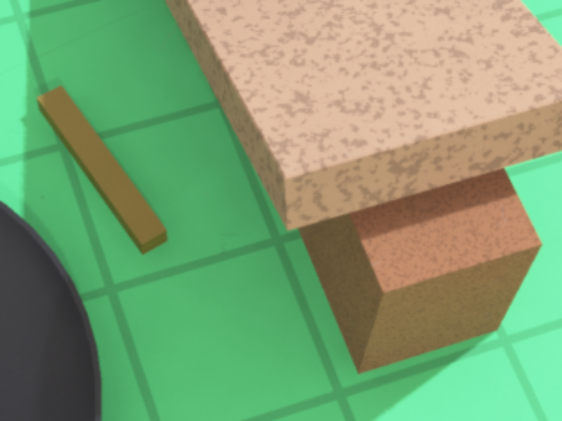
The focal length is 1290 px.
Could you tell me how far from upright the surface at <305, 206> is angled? 18 deg
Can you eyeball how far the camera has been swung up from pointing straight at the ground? 29 deg
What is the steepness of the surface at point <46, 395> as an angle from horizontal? 26 deg
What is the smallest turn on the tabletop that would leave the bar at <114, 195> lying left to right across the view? 55 deg
